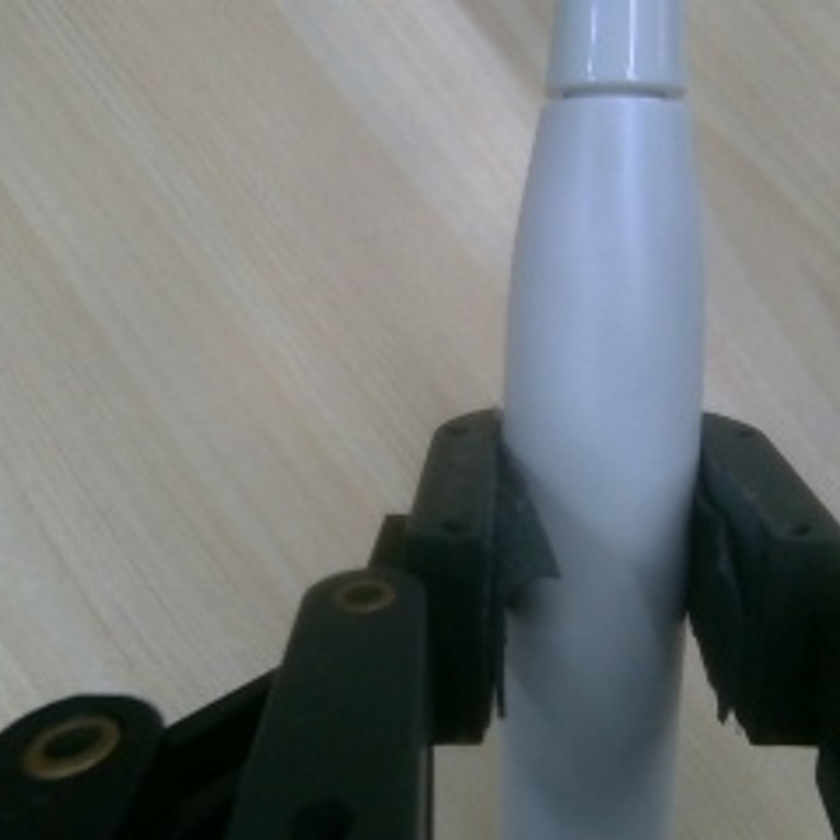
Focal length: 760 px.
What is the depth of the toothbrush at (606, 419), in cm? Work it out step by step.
True size ≈ 2.2 cm
Endpoints: (505, 419), (697, 420)
Size in pixels = sqrt((697 - 505)^2 + (420 - 419)^2) = 192 px
Distance from the camera = focal length * true size / size in pixels = 760 * 2.2 / 192 = 8.7 cm
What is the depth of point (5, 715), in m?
0.17
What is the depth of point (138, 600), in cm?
17.4
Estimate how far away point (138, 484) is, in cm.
17.8
